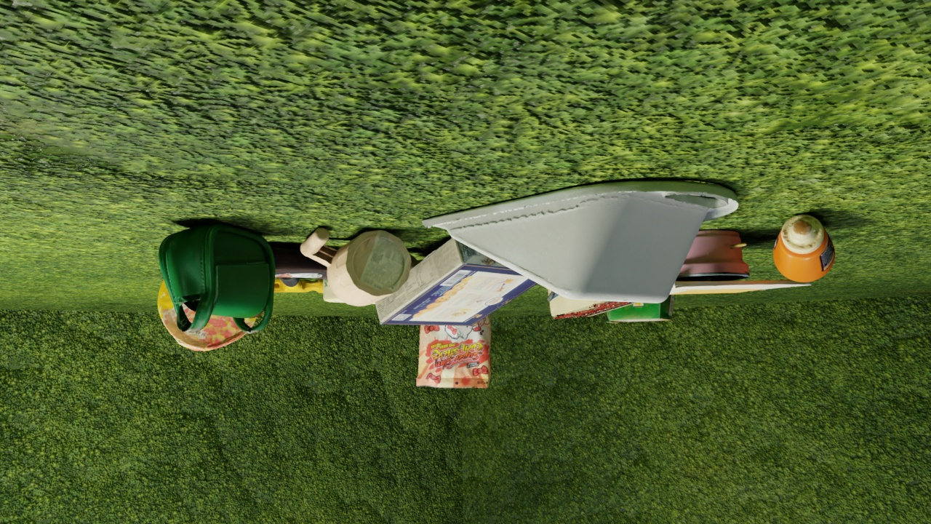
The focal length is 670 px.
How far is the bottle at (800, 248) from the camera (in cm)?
75.8
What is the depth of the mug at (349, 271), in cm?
81.0
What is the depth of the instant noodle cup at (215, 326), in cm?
100.3
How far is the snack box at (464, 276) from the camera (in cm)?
92.4
